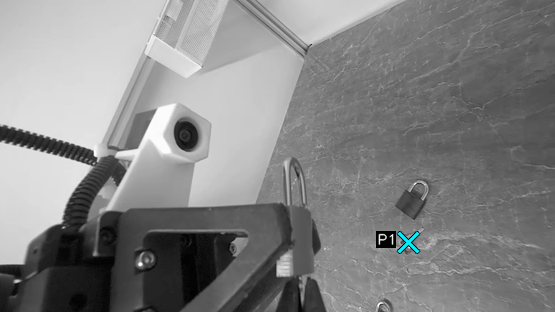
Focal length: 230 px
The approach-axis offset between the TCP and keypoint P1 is 18.0 centimeters.
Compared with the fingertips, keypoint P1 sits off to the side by 15.7 centimeters right.
